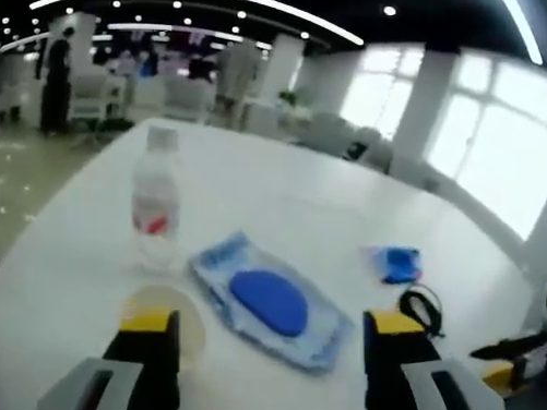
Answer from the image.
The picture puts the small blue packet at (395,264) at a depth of 41 cm.
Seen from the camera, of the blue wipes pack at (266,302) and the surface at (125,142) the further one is the surface at (125,142).
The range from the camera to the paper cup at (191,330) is 13 cm.
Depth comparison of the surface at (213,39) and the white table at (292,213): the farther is the surface at (213,39).
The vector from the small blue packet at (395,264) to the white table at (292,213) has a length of 25 cm.
